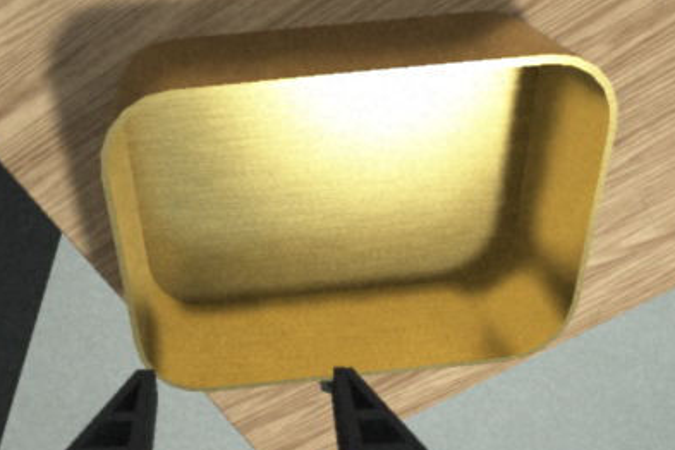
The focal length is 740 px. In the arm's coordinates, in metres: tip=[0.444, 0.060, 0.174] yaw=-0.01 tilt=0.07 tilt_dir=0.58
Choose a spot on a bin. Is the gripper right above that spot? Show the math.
Bin: at (354, 196)
Spot straight below the gripper: (214, 90)
Error right in the image ≈ 0.081 m
Error up in the image ≈ -0.089 m
Image right, in the arm's axes = (cos(yaw), sin(yaw)) = (cos(-0.01), sin(-0.01)) = (1.000, -0.010)
Image up, in the arm's axes = (-sin(yaw), cos(yaw)) = (0.010, 1.000)
Move = error right × image right + error up × image up = 0.081 × (1.000, -0.010) + (-0.089) × (0.010, 1.000) = (0.080, -0.090) m
New position = tip + move = (0.444, 0.060) + (0.080, -0.090) = (0.524, -0.030) m
Length of the move = √(0.080² + (-0.090)²) = 0.120 m
Lined up (within 0.02 m)? 0.120 ≥ 0.02, so no
